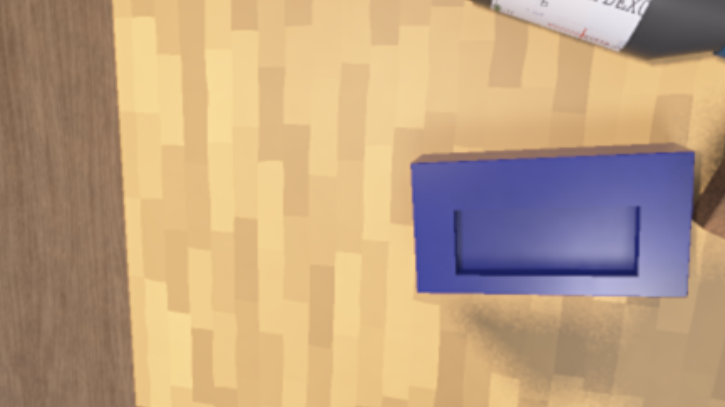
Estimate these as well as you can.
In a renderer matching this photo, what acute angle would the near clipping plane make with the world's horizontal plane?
17 deg
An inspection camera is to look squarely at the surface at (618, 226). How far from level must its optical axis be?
90 deg
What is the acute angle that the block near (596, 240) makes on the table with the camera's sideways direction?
4 deg
